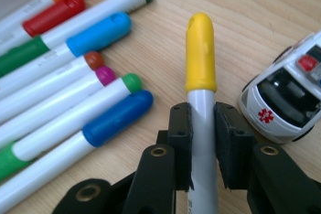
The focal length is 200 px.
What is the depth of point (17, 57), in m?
0.139
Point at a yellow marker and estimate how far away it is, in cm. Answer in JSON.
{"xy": [200, 53], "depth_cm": 10.1}
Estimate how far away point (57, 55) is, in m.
0.137
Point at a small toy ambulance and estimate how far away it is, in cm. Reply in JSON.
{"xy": [306, 86], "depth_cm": 9.4}
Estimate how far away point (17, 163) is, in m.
0.123
